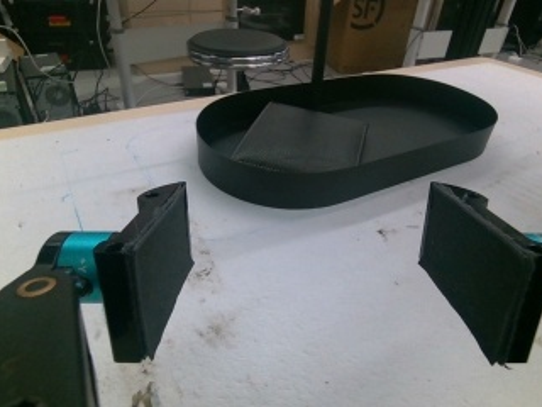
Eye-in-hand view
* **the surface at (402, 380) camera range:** 0.162m.
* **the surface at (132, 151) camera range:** 0.318m.
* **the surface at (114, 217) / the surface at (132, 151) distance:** 0.092m.
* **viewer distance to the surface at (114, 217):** 0.245m.
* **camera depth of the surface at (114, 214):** 0.248m.
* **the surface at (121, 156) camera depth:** 0.310m.
